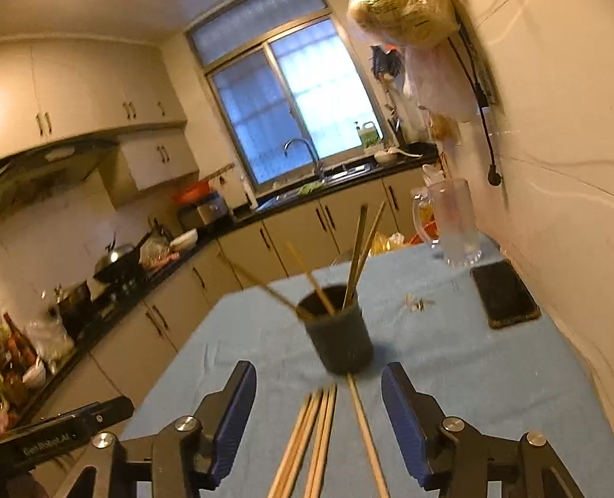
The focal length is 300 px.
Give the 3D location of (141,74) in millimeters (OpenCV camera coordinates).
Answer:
(-1215, -1352, 1651)

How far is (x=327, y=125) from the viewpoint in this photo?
2061 mm

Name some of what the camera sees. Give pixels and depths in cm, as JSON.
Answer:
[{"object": "single chopstick", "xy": [372, 455], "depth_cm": 22.4}, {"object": "blue-clothed table", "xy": [479, 383], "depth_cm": 25.3}, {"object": "dark holder cup", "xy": [341, 335], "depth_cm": 33.6}, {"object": "phone", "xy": [506, 295], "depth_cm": 35.0}]

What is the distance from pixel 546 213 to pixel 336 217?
4.041ft

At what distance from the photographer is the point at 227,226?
1.815m

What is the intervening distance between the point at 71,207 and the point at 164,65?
4.693 feet

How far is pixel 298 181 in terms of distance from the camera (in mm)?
2115

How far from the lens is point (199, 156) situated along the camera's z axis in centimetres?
220.9

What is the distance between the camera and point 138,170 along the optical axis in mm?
1618

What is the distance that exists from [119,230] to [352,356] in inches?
74.77

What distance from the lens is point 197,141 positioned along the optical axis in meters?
2.166

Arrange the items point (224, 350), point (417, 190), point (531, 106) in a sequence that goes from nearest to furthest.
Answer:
point (531, 106) → point (224, 350) → point (417, 190)

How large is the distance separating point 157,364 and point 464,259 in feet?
4.110

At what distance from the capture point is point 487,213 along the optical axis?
82.6 cm

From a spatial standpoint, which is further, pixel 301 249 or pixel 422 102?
pixel 301 249

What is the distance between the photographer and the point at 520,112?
1.296ft

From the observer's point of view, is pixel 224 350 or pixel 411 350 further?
pixel 224 350

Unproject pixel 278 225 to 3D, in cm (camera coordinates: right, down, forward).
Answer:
(-16.7, -13.7, 170.6)
